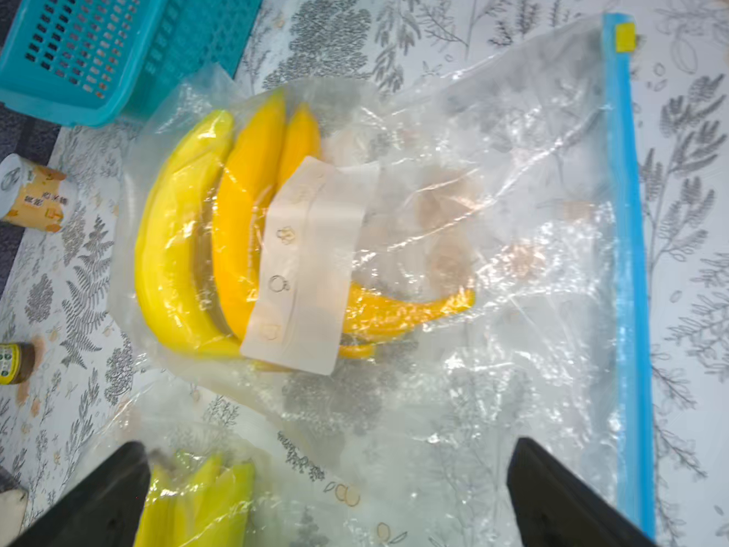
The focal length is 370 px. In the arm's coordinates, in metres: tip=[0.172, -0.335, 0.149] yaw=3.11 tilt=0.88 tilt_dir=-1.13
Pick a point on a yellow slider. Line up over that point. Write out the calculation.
Yellow slider: pixel (625, 38)
Where the gripper would land: (440, 405)
Error right in the picture ≈ 0.115 m
Error up in the picture ≈ 0.175 m
Picture right, in the arm's axes = (cos(yaw), sin(yaw)) = (cos(3.11), sin(3.11)) = (-1.000, 0.032)
Picture up, in the arm's axes = (-sin(yaw), cos(yaw)) = (-0.032, -1.000)
Move = error right × picture right + error up × picture up = 0.115 × (-1.000, 0.032) + 0.175 × (-0.032, -1.000) = (-0.121, -0.171) m
Goal = tip + move = (0.172, -0.335) + (-0.121, -0.171) = (0.051, -0.506) m
Length of the move = √((-0.121)² + (-0.171)²) = 0.209 m
Lined up before the move (within 0.02 m)? 0.209 ≥ 0.02, so no
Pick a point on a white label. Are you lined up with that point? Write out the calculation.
White label: pixel (303, 268)
Where the gripper would land: (440, 405)
Error right in the picture ≈ -0.054 m
Error up in the picture ≈ 0.069 m
Picture right, in the arm's axes = (cos(yaw), sin(yaw)) = (cos(3.11), sin(3.11)) = (-1.000, 0.032)
Picture up, in the arm's axes = (-sin(yaw), cos(yaw)) = (-0.032, -1.000)
Move = error right × picture right + error up × picture up = -0.054 × (-1.000, 0.032) + 0.069 × (-0.032, -1.000) = (0.052, -0.071) m
Goal = tip + move = (0.172, -0.335) + (0.052, -0.071) = (0.224, -0.406) m
Length of the move = √(0.052² + (-0.071)²) = 0.088 m
Lined up (within 0.02 m)? 0.088 ≥ 0.02, so no
